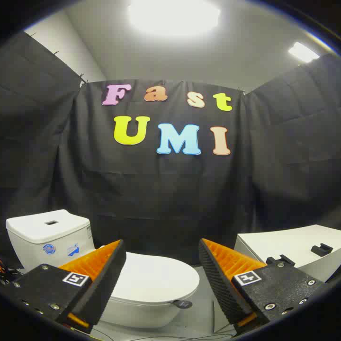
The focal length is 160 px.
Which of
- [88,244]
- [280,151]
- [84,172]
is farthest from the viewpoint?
[84,172]

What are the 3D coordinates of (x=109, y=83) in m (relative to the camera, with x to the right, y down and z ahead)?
(-0.585, -0.978, 1.212)

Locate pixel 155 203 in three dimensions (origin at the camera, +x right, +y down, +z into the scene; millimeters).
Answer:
(-115, 282, 1134)

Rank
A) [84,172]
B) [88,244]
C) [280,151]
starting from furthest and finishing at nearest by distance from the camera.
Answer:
1. [84,172]
2. [280,151]
3. [88,244]

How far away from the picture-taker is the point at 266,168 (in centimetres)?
102.6

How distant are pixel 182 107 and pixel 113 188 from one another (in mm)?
947

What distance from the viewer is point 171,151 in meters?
1.176

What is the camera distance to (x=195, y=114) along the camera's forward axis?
1221mm

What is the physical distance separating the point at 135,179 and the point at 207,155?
59.2cm

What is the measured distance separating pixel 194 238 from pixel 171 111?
47.61 inches

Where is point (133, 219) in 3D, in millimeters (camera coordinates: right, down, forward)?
(-281, 426, 1113)

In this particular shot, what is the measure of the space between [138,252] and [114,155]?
93.1 centimetres

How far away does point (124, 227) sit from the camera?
110.3cm

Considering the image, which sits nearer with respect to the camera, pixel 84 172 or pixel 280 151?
pixel 280 151

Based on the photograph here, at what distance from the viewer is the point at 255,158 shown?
1.139m

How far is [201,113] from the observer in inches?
48.22

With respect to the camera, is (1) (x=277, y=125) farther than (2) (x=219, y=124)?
No

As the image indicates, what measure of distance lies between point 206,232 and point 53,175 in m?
1.401

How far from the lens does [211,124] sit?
1217 mm

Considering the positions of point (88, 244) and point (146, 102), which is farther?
point (146, 102)

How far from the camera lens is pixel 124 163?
1.148m

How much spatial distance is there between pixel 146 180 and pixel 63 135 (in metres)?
0.888

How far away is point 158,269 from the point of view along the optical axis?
1.475ft
